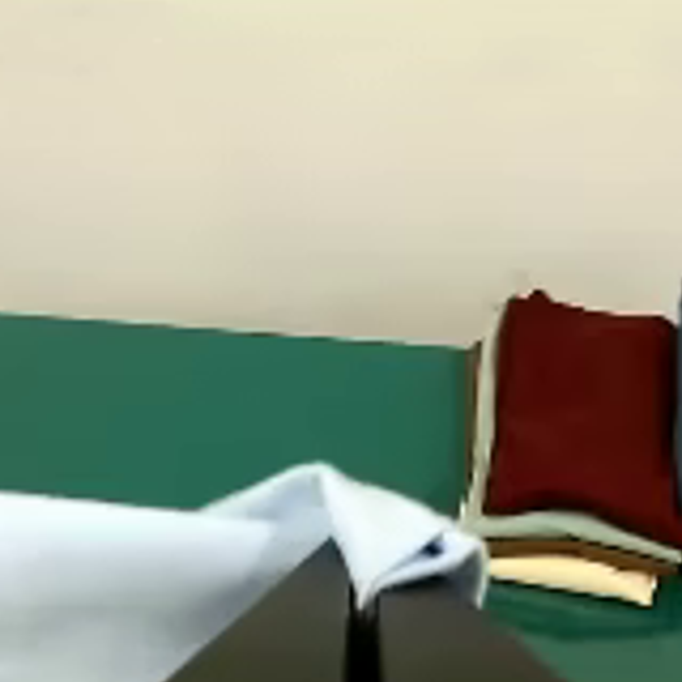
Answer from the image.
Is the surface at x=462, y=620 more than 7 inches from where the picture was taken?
No.
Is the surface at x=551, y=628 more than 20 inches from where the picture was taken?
Yes.
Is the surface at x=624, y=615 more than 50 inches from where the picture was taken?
No.
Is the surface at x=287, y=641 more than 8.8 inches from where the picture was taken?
No.
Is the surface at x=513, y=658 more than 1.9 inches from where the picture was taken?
Yes.
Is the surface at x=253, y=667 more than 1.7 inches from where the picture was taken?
Yes.
